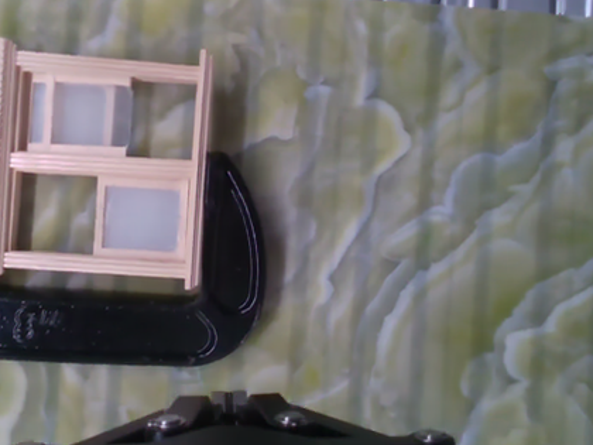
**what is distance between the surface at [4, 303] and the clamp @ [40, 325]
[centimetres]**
Around 2.6 cm

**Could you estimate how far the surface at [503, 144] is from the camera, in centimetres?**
Around 44.1 cm

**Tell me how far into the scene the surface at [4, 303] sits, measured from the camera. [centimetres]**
Around 38.7 cm

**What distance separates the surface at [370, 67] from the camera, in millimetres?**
Around 432 mm

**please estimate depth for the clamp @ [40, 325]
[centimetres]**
Around 38.9 cm

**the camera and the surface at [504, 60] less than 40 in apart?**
Yes

